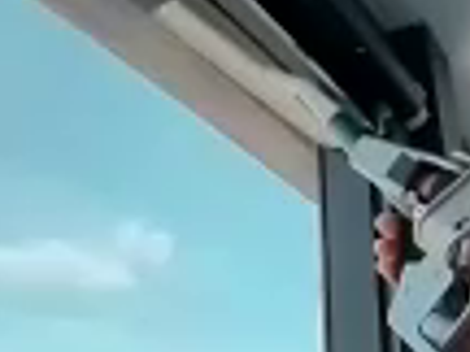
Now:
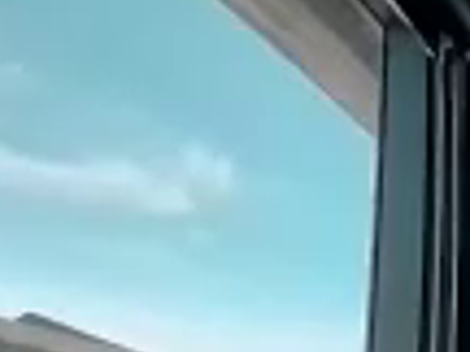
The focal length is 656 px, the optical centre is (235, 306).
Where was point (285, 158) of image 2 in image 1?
[224, 230]
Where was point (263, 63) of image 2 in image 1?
[188, 146]
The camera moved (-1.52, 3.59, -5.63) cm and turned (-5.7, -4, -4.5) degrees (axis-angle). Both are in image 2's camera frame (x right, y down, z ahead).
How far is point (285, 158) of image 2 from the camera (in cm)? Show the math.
In image 1: (224, 230)
Lens distortion: small
With the camera's turn undone = (224, 230) rotated by (5.7, 4, 4.5) degrees = (279, 164)
Parallax in x = 279 - 285 = -6 px, too small to triangulate
Depth by eye ~ 59.5 cm
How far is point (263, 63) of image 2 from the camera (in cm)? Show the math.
In image 1: (188, 146)
Lens distortion: too large to triangulate
Depth by eye ~ 57.9 cm
